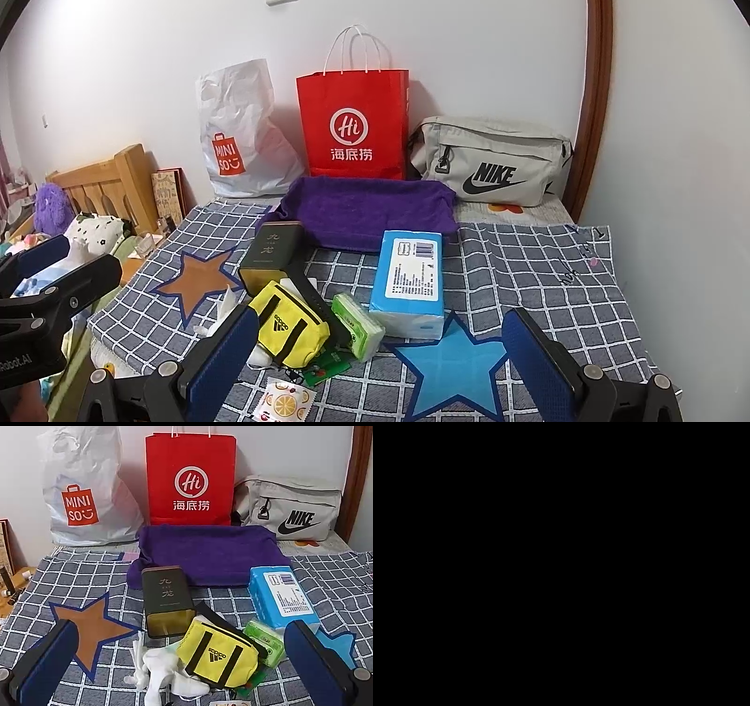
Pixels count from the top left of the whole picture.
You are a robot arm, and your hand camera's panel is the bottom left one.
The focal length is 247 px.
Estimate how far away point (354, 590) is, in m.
0.485
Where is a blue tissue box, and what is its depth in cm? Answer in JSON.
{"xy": [282, 598], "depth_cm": 40.1}
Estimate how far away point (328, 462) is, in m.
0.720
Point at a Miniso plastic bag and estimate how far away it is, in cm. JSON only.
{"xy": [84, 489], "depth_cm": 52.3}
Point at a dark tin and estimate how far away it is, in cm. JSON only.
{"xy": [166, 600], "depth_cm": 39.1}
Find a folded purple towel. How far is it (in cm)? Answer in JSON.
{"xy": [210, 554], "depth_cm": 61.6}
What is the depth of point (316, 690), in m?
0.072
